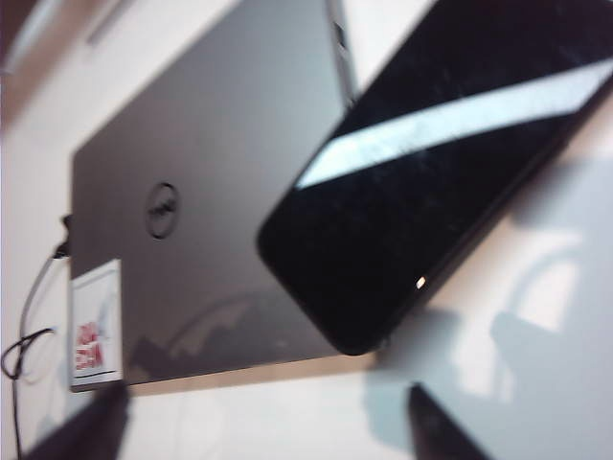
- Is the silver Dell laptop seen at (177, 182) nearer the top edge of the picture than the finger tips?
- Yes
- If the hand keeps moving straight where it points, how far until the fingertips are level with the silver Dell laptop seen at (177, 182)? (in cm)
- 20.8 centimeters
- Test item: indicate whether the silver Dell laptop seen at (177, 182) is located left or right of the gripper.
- Left
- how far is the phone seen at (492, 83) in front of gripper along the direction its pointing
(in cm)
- 11.3 centimeters
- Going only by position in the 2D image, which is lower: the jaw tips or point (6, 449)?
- Point (6, 449)
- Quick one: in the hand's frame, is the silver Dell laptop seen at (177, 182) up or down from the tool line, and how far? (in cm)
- Down by 4.8 centimeters
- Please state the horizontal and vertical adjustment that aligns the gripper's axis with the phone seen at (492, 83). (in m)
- Right by 0.076 meters, then up by 0.041 meters
